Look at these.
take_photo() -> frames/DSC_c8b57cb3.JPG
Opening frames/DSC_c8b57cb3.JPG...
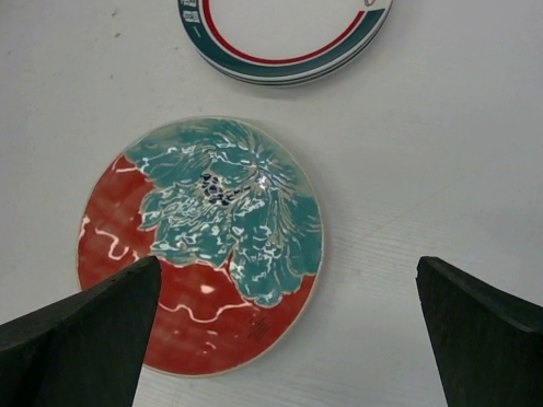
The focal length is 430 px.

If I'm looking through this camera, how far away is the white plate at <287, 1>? The depth is 39.5 cm.
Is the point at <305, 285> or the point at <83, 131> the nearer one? It looks like the point at <305, 285> is nearer.
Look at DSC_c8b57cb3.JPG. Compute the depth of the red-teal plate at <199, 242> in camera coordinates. Roughly 37.2 cm from the viewpoint.
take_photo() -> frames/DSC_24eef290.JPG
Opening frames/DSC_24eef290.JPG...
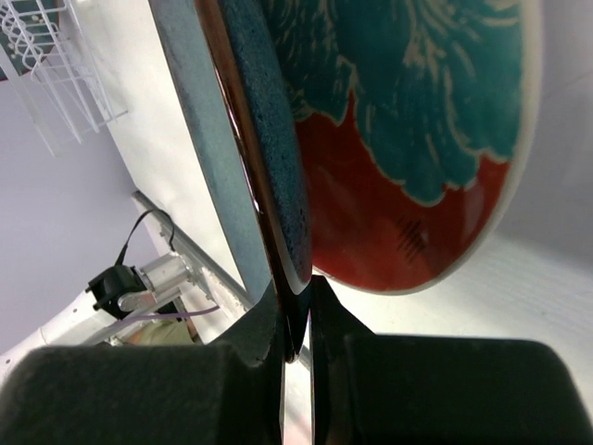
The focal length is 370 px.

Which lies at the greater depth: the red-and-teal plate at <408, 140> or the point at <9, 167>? The point at <9, 167>, it's more distant.
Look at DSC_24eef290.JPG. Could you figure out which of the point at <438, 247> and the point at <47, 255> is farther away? The point at <47, 255> is the farther one.
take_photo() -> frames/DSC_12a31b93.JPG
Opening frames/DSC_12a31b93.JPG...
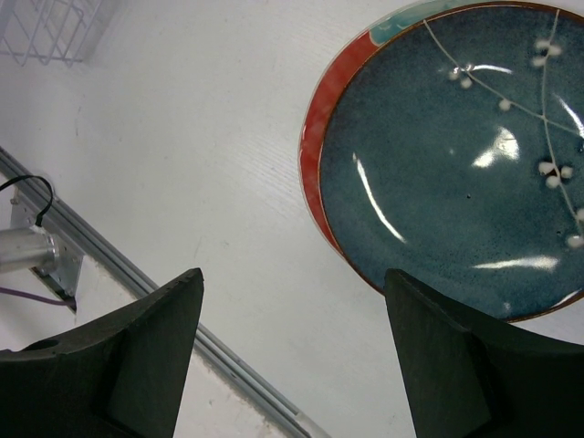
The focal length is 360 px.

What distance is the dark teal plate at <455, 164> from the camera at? I'd say 25.5 cm.
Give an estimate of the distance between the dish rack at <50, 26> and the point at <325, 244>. roughly 49.9 cm
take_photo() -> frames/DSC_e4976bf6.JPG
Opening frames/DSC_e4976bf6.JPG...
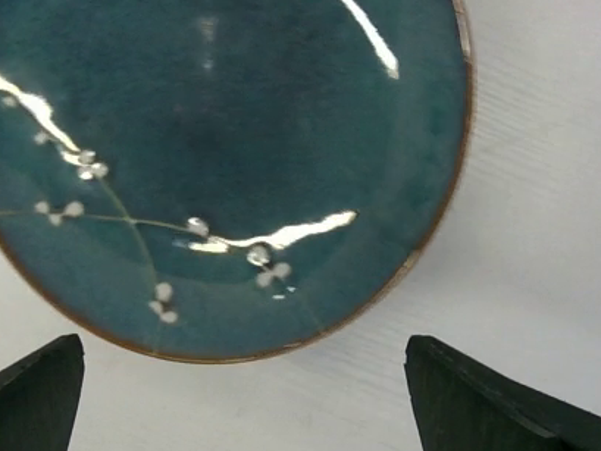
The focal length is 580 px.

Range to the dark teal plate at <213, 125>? Maybe 25.5 cm.
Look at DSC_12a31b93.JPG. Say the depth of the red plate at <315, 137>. Maybe 30.3 cm.
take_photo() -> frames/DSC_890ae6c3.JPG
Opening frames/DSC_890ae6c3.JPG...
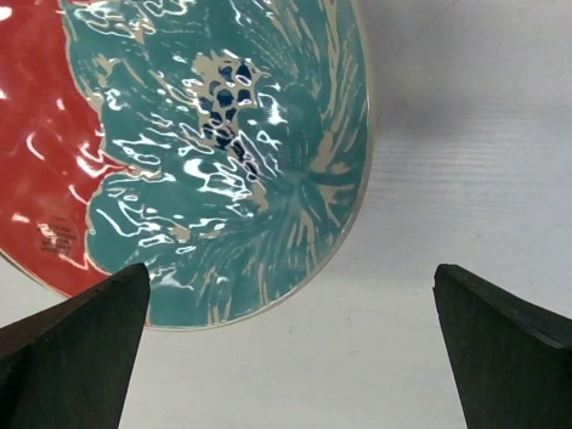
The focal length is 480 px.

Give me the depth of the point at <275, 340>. The point at <275, 340> sits about 29.6 cm away.
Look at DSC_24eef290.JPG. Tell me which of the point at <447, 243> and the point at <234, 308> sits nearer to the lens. That's the point at <447, 243>.
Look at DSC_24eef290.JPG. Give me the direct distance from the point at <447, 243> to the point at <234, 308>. 48.4 cm
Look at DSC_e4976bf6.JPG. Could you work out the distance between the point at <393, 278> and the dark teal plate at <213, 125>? ~10.2 cm
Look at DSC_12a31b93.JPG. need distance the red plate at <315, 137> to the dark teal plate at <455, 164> About 11.3 cm apart.
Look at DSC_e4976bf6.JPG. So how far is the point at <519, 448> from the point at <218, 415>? The distance is about 23.5 cm.
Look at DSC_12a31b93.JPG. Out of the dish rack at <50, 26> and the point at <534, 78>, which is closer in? The closer one is the point at <534, 78>.
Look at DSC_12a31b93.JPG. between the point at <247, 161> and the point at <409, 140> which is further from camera It would be the point at <247, 161>.
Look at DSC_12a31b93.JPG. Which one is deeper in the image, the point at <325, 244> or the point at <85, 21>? The point at <85, 21> is deeper.
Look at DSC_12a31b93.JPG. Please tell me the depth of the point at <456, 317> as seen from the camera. Close to 9.1 cm.
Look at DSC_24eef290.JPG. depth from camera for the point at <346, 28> Roughly 13.9 cm from the viewpoint.
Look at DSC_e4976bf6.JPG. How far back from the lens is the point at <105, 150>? 25.8 cm.
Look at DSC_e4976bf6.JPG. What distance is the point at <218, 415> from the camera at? 30.1 cm.
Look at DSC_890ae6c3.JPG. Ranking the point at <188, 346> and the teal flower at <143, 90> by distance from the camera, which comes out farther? The point at <188, 346> lies farther out.
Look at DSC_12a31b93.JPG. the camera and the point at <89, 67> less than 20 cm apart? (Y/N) N.
